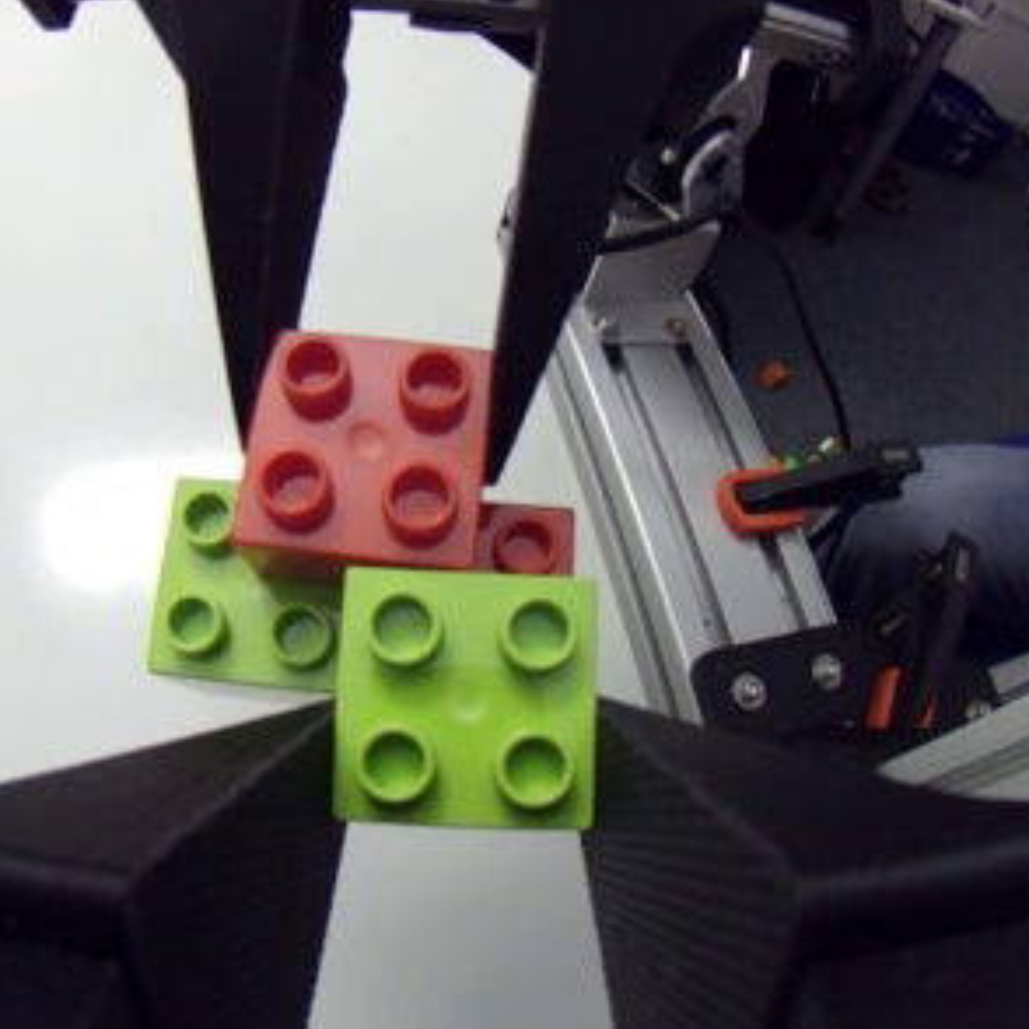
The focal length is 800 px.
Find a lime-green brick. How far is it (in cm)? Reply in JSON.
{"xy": [467, 645], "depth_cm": 9.5}
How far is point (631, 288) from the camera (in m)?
0.368
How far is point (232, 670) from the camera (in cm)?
10.9
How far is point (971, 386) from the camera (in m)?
1.591
